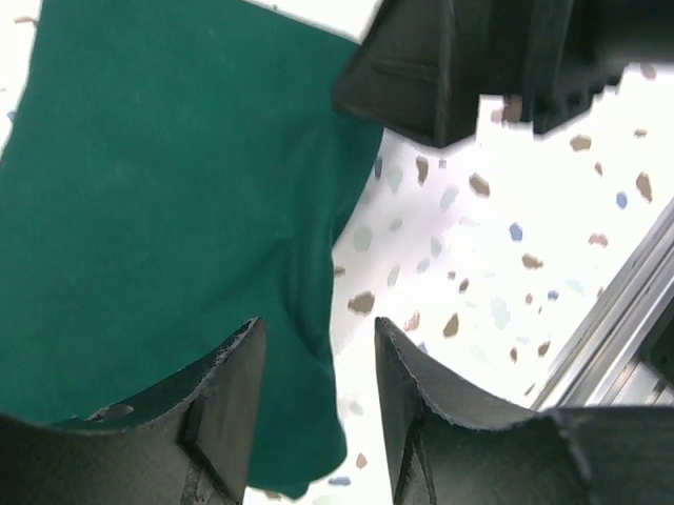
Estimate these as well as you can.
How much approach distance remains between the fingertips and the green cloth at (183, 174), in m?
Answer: 0.102 m.
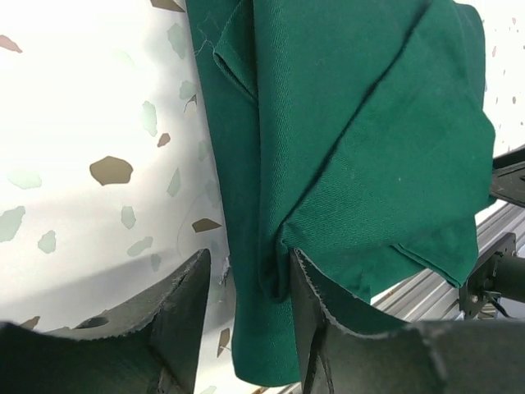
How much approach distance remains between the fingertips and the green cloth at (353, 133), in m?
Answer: 0.060 m.
